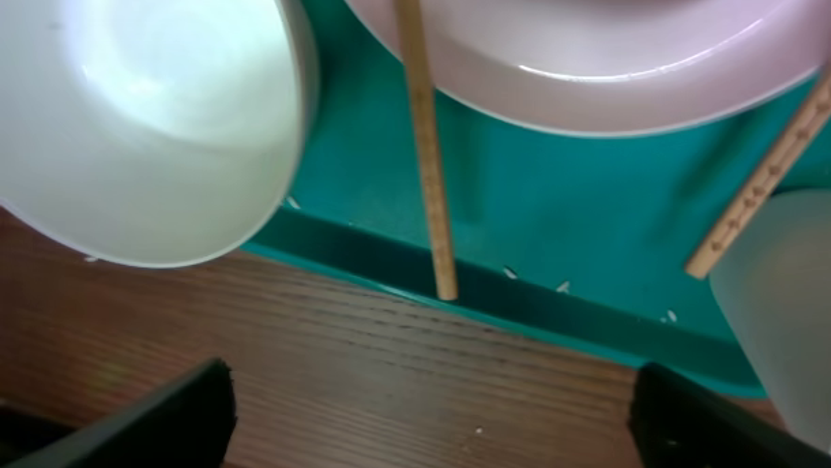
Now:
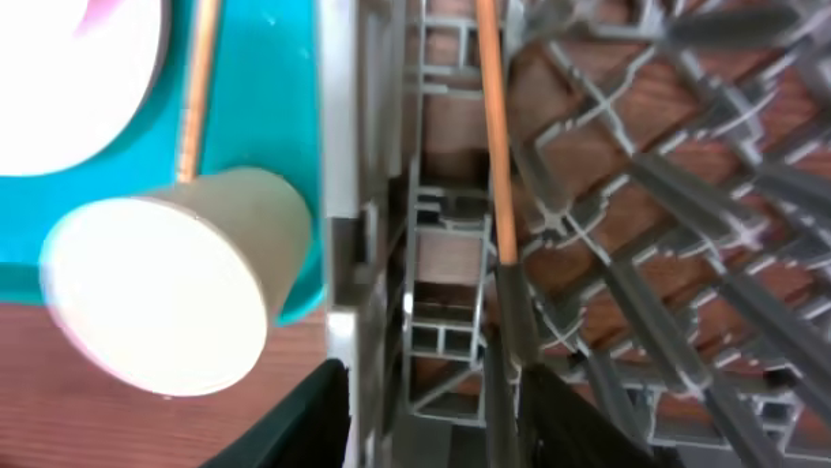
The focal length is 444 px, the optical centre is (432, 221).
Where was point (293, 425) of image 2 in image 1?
on the gripper
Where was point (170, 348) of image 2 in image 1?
out of view
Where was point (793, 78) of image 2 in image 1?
out of view
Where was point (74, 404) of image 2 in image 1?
[335, 413]
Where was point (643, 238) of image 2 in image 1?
out of view
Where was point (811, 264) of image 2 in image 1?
out of view
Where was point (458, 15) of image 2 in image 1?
out of view
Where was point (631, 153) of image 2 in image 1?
out of view
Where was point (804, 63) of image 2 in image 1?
out of view
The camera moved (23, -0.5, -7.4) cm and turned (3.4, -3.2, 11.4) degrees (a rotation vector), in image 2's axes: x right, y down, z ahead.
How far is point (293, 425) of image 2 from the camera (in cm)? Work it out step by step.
Same point in image 1: it moves with the camera, so can't triangulate
Estimated depth ≈ 6.5 cm
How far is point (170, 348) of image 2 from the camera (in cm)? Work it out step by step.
Same point in image 1: out of view, so can't triangulate
Estimated depth ≈ 16.3 cm
